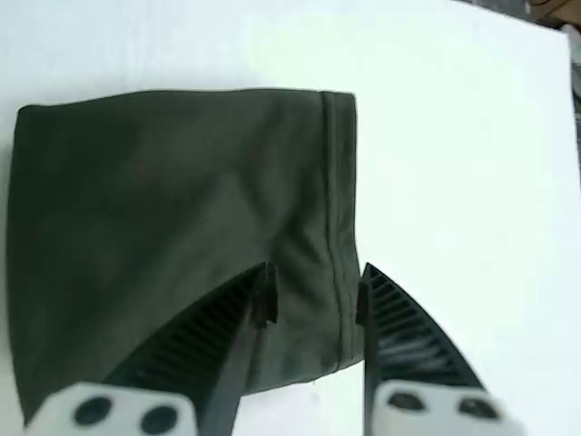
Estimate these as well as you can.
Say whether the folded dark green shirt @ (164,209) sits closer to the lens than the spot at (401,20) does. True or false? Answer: True
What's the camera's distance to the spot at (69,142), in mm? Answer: Around 190 mm
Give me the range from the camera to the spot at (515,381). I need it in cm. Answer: Around 31.6 cm
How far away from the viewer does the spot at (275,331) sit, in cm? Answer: Around 20.2 cm
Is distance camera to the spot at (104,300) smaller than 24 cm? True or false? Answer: True
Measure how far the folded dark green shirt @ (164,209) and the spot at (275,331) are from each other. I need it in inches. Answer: Around 3.2 in
